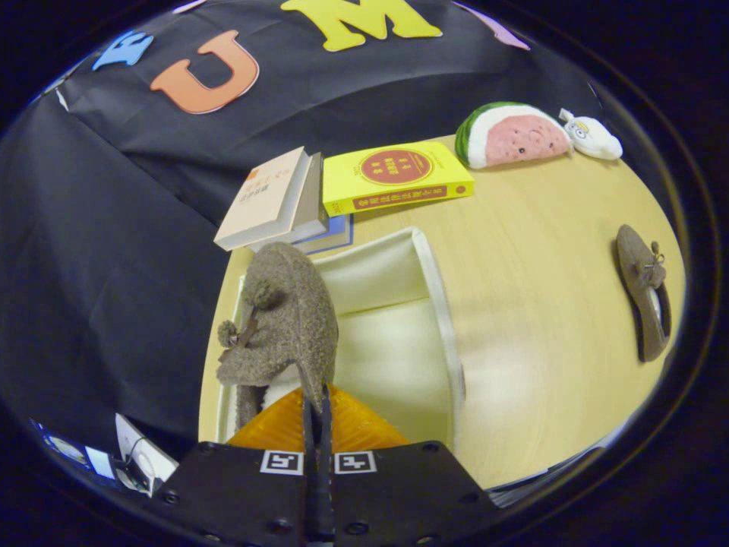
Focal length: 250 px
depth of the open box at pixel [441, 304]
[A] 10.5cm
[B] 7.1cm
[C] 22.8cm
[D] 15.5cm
[D] 15.5cm
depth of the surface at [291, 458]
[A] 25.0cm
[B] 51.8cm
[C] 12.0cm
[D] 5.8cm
[D] 5.8cm
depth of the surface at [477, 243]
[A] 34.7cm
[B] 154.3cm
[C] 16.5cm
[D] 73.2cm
[A] 34.7cm
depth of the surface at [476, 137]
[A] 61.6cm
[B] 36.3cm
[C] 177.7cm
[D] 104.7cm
[B] 36.3cm
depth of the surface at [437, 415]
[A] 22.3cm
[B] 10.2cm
[A] 22.3cm
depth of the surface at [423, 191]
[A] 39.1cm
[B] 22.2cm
[A] 39.1cm
